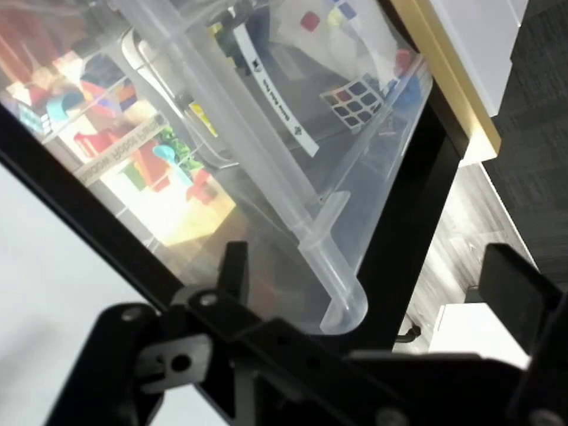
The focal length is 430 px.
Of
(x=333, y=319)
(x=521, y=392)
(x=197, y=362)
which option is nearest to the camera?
(x=521, y=392)

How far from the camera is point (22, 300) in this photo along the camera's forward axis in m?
0.182

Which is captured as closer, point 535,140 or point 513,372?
point 513,372

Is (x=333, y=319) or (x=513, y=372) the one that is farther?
(x=333, y=319)

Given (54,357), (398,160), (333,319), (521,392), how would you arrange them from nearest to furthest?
(521,392), (54,357), (333,319), (398,160)

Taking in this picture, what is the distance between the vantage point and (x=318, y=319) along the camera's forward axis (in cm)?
30.9

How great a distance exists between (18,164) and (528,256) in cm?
184.3

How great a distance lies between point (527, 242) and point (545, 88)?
621 mm

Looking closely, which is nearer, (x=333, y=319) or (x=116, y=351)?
(x=116, y=351)

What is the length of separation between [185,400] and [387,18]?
1.238 ft

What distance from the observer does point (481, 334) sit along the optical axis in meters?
1.785

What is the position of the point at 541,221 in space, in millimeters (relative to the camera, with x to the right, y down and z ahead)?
(926, 31, 1561)

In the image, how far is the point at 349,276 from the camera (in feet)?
0.825

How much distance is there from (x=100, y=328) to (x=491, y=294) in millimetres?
127

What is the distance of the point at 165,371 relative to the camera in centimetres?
11.2

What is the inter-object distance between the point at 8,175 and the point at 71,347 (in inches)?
3.13

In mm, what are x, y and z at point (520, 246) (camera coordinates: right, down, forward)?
(909, 129, 1670)

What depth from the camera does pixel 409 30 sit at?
45.3 centimetres

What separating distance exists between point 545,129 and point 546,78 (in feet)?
0.555

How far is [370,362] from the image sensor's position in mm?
94

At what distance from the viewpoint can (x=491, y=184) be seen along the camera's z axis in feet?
5.130

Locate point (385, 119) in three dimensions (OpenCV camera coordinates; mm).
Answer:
(84, -78, 359)

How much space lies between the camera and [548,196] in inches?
58.51
